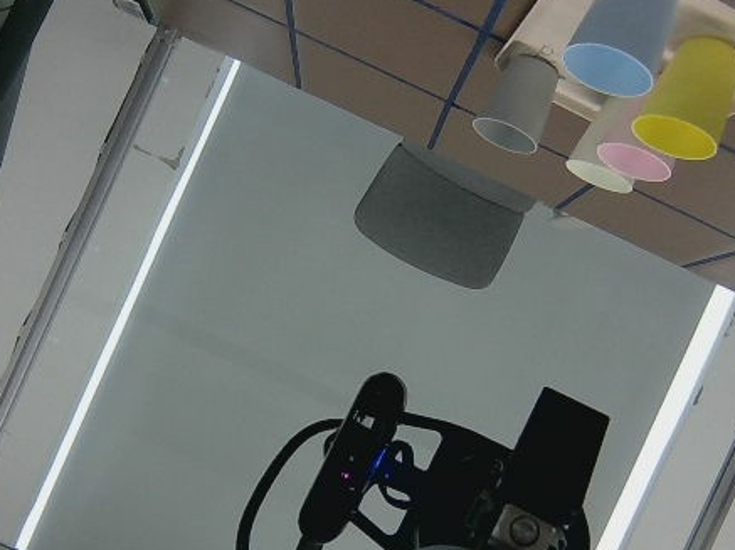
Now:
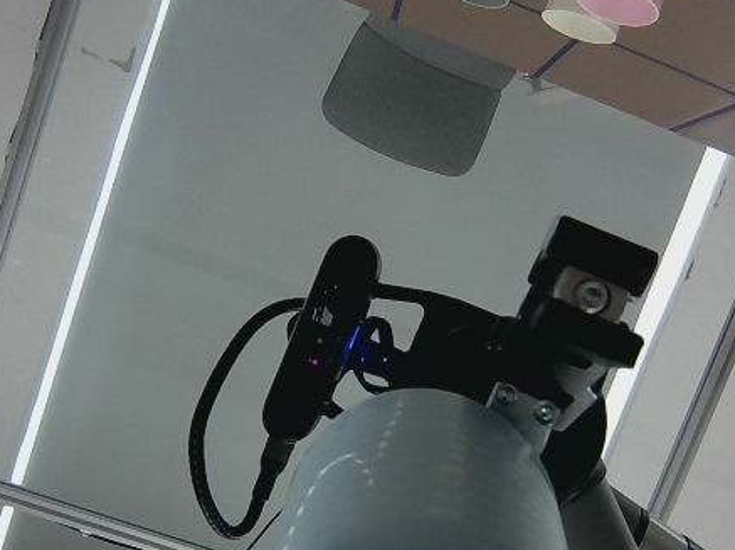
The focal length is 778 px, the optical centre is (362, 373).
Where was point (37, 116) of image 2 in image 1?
[94, 210]
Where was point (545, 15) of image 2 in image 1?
[569, 164]
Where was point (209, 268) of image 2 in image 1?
[232, 356]
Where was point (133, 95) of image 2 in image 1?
[178, 190]
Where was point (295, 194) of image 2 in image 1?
[321, 293]
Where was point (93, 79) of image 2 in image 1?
[142, 173]
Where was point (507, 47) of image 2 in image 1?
[532, 182]
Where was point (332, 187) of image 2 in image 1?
[357, 290]
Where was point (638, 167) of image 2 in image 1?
[651, 294]
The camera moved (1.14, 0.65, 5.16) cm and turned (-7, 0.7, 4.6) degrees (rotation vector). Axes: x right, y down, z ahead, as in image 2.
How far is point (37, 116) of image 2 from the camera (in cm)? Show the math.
In image 1: (94, 210)
Lens distortion: small
Without the rotation = (94, 210) rotated by (7, -0.7, -4.6) degrees = (58, 130)
Parallax in x = 58 - 37 = 21 px
Pixels from centre = 58 - 362 = -304 px
Depth = (focal length · move right - pixels from centre · move ahead) / parallax = (778 · 1.14 - (-304) · 5.16) / 21 = (886.92 - (-1568.64)) / 21 = 2455.56 / 21 = 116.9 cm
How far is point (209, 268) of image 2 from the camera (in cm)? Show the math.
In image 1: (232, 356)
Lens distortion: small
Without the rotation = (232, 356) rotated by (7, -0.7, -4.6) degrees = (216, 271)
Parallax in x = 216 - 209 = 7 px, too small to triangulate
Depth ≈ 230.6 cm
